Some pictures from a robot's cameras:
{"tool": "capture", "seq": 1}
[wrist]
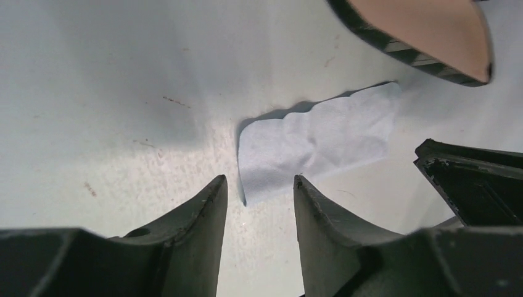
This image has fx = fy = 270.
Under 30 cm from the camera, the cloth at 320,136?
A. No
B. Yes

B

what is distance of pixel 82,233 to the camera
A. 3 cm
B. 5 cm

A

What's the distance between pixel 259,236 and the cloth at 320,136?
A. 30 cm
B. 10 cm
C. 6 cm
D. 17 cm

B

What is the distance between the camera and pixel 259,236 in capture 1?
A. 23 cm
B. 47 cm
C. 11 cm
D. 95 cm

A

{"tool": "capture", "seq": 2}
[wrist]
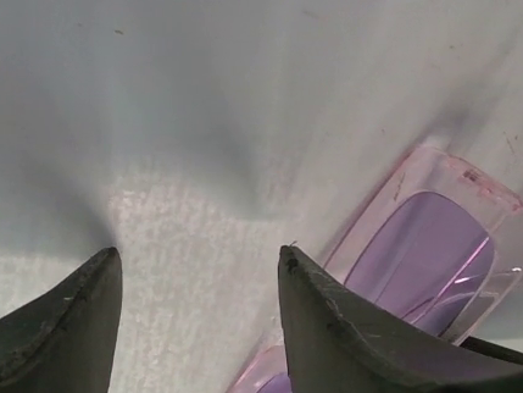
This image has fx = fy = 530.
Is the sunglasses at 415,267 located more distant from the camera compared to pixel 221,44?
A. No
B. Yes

B

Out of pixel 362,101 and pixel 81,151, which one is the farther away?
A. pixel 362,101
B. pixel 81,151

A

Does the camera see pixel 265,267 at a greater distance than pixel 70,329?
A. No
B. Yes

B

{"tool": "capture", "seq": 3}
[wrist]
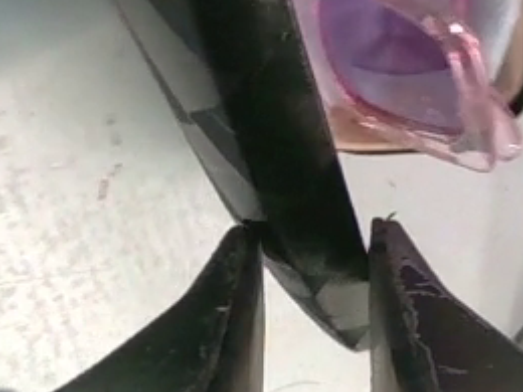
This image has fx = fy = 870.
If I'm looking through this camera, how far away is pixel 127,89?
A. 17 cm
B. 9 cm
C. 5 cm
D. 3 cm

A

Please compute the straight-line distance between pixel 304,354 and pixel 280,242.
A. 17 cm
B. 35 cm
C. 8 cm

A

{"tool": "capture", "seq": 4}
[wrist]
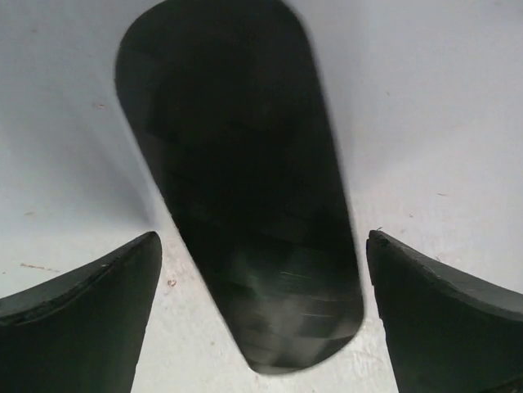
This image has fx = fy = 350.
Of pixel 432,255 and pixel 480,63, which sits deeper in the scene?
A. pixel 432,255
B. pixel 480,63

A

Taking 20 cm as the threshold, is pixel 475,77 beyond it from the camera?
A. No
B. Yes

A

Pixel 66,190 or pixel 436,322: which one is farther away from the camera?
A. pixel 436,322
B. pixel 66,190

B

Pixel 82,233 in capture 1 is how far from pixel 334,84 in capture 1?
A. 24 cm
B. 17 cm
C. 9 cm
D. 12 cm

B

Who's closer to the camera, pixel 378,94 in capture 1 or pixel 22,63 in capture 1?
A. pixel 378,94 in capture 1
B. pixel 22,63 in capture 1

B

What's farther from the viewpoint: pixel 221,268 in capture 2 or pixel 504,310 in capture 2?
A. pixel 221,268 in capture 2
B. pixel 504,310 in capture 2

B

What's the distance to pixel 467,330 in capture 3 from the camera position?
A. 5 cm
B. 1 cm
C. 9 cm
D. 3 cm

C

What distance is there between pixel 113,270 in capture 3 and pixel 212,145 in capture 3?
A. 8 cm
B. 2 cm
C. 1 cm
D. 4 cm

A

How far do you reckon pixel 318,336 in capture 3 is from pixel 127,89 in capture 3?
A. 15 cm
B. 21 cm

A

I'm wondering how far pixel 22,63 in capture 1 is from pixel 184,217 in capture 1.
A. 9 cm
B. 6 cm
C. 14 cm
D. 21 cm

A

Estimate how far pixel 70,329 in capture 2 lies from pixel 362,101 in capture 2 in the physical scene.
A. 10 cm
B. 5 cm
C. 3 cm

A

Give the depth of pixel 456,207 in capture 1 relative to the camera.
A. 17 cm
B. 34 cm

A

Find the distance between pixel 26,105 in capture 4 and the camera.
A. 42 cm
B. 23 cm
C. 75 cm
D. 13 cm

D

